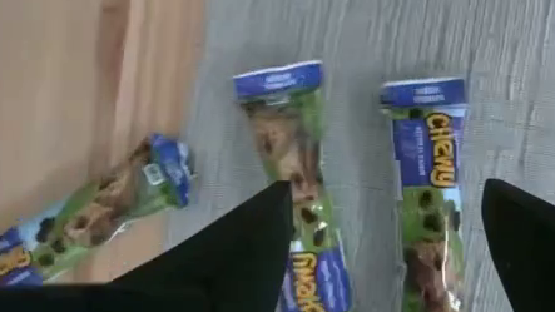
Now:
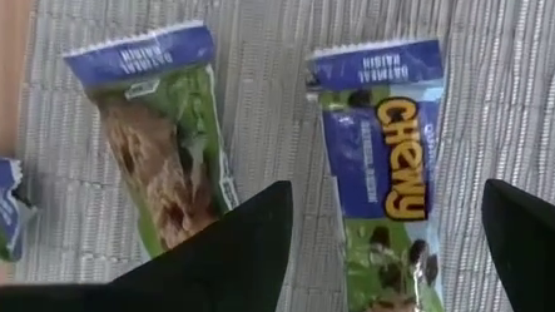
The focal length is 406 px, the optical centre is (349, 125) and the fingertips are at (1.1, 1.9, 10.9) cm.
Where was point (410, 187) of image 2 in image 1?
[445, 167]
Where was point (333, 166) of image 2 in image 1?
[397, 153]
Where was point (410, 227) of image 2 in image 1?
[445, 191]
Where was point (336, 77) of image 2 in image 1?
[400, 99]
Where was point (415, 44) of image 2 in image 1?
[449, 81]
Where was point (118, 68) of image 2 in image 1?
[263, 86]
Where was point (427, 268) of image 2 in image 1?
[454, 219]
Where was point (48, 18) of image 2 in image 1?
[210, 50]
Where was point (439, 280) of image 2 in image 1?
[460, 228]
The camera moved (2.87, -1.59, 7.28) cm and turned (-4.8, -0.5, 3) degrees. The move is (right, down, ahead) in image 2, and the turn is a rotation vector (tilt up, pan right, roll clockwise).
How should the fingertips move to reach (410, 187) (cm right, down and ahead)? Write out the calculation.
In image 1: (445, 167)
Lens distortion: small
Without the rotation = (445, 167) rotated by (4.8, 0.5, -3) degrees = (449, 128)
Parallax in y = 128 - 187 = -59 px
Pixels from centre = 128 - 125 = 3 px
Depth = (focal length * move down - pixels from centre * move ahead) / parallax = (406 * (-1.59) - 3 * 7.28) / (-59) = (-645.54 - 21.84) / (-59) = -667.38 / (-59) = 11.3 cm
Right of the camera = (x - centre x) * depth / focal length = (410 - 349) * 11.3 / 406 = 1.7 cm
Down from the camera = (y - centre y) * depth / focal length = (187 - 125) * 11.3 / 406 = 1.7 cm
Offset = (right, down, depth) - fingertips = (1.7, 1.7, 11.3) - (1.1, 1.9, 10.9) = (0.6, -0.2, 0.4) cm
Between the fingers? yes
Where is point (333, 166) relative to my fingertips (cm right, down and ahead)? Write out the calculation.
In image 1: (397, 153)
Lens distortion: small
Without the rotation = (397, 153) rotated by (4.8, 0.5, -3) degrees = (401, 116)
Parallax in x = 401 - 333 = 68 px
Pixels from centre = 401 - 349 = 52 px
Depth = (focal length * move right - pixels from centre * move ahead) / parallax = (406 * 2.87 - 52 * 7.28) / 68 = (1165.22 - 378.56) / 68 = 786.66 / 68 = 11.6 cm
Right of the camera = (x - centre x) * depth / focal length = (333 - 349) * 11.6 / 406 = -0.5 cm
Down from the camera = (y - centre y) * depth / focal length = (166 - 125) * 11.6 / 406 = 1.2 cm
Offset = (right, down, depth) - fingertips = (-0.5, 1.2, 11.6) - (1.1, 1.9, 10.9) = (-1.6, -0.7, 0.7) cm
Between the fingers? maybe
